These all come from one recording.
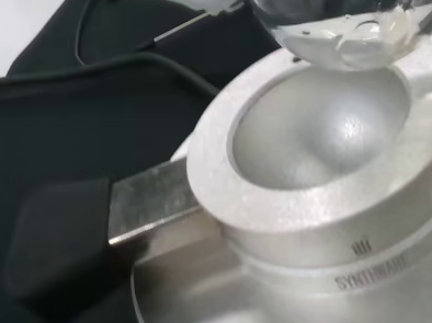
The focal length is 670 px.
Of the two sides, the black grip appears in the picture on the left.
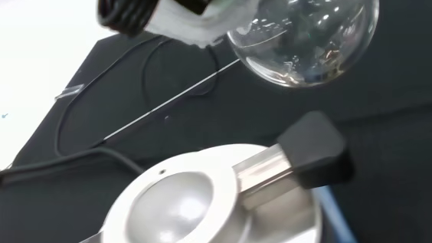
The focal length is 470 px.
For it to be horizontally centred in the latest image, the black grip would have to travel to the left.
